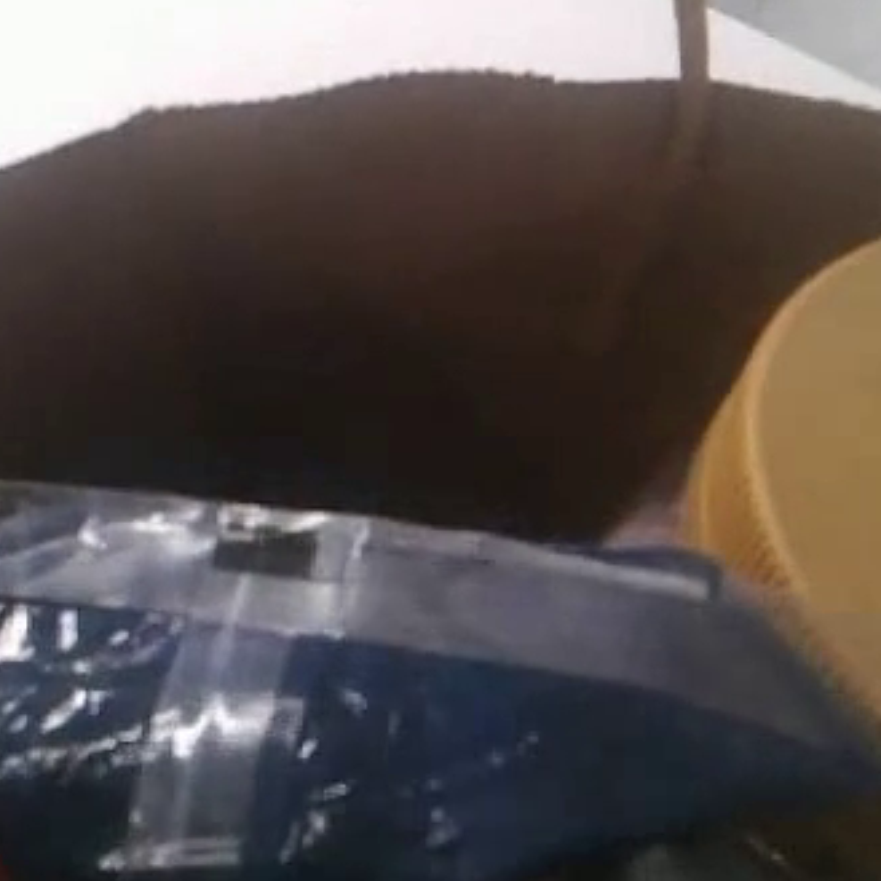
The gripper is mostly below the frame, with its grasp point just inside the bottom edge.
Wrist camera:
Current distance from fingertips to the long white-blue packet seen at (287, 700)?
24 mm
